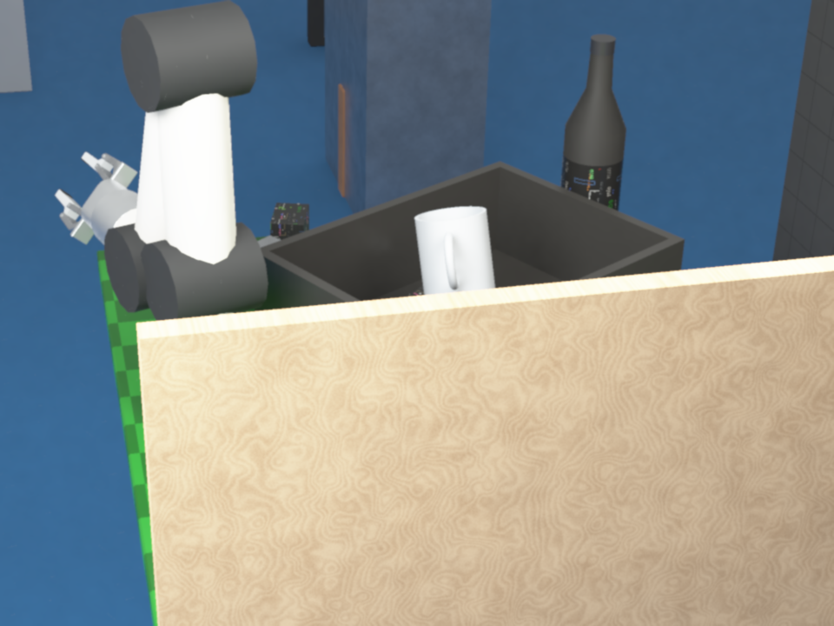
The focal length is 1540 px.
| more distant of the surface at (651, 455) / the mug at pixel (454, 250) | The mug at pixel (454, 250) |
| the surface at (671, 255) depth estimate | 179 cm |
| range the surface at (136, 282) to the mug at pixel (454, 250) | 35 cm |
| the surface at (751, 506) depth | 113 cm |
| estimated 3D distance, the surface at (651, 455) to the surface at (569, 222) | 85 cm |
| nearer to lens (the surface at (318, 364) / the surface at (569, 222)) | The surface at (318, 364) |
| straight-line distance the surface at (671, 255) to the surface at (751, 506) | 69 cm |
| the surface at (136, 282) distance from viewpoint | 162 cm |
